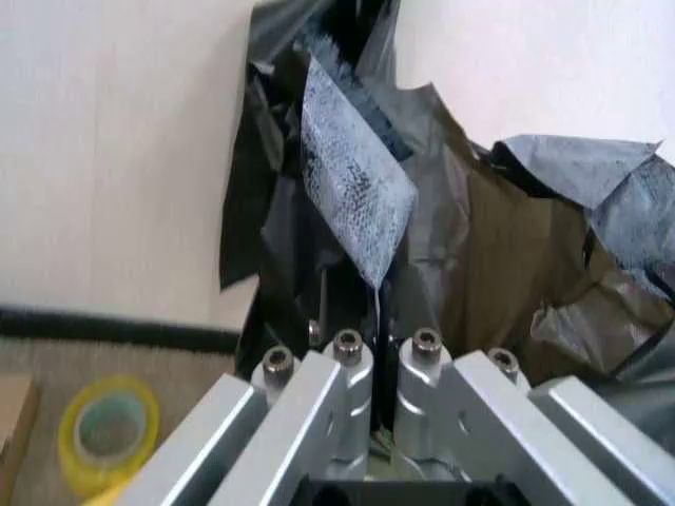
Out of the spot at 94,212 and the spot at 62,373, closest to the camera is the spot at 94,212.
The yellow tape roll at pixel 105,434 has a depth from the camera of 48.9 cm.
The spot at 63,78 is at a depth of 36.0 cm.
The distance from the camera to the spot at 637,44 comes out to 50.4 cm.
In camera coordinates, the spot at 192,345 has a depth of 61.5 cm.
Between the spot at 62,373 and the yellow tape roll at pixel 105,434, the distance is 10.7 cm.
